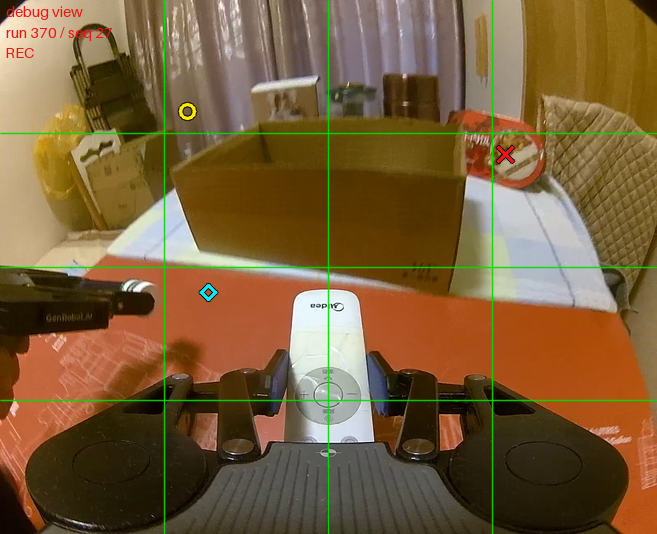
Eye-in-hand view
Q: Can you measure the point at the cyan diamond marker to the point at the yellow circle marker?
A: Straight-line distance, the point at the cyan diamond marker to the point at the yellow circle marker: 167.3 centimeters.
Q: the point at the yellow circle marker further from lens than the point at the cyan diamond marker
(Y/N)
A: Y
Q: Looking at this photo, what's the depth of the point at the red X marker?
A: The camera is separated from the point at the red X marker by 45.7 centimeters.
